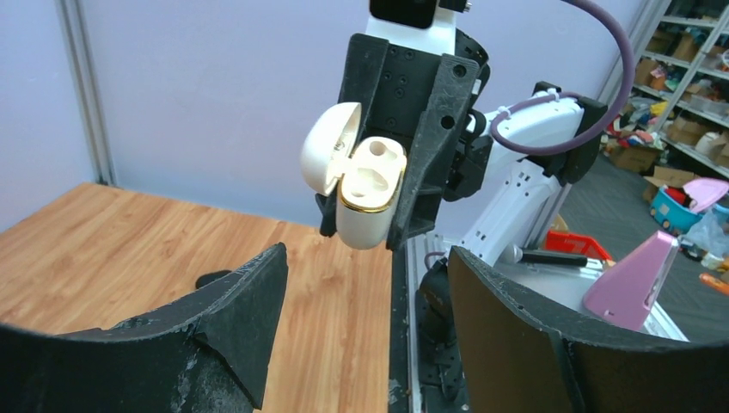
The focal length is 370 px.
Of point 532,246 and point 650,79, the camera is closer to point 532,246.
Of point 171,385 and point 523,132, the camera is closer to point 171,385.
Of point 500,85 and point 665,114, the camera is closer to point 500,85.
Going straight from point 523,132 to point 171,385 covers 16.3 inches.
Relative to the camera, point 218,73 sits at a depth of 29.2 inches.
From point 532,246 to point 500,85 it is 15.5 inches.
